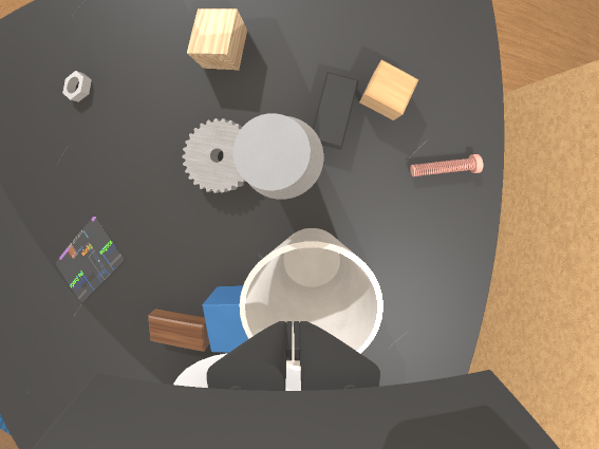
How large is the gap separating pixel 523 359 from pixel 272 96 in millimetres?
726

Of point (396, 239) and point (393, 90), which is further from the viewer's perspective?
point (396, 239)

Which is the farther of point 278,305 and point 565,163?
point 565,163

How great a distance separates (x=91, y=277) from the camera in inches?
10.72

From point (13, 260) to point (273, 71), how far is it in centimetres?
37.1

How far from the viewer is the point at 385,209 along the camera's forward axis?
0.252m

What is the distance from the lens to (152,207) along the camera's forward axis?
0.259 m

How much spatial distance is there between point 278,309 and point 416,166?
0.490 feet

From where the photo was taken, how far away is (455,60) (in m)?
0.228

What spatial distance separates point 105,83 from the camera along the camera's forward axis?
0.242m

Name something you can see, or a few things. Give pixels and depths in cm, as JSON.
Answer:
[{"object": "block", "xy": [224, 319], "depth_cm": 22.7}, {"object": "gear", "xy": [208, 153], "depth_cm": 23.0}, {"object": "bottle", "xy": [278, 155], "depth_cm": 11.9}, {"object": "bolt", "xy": [449, 166], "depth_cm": 23.2}, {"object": "cup", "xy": [313, 291], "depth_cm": 25.3}]

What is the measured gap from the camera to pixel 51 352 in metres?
0.294

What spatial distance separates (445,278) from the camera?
0.259 m

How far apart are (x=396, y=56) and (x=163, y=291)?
29.1 centimetres

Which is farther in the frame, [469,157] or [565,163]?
[565,163]

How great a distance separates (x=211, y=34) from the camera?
198 millimetres

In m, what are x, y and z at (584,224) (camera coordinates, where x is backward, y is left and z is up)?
(-0.408, -0.509, 0.005)

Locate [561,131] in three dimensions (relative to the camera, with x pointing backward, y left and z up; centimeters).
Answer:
(-46.2, -51.7, 18.7)
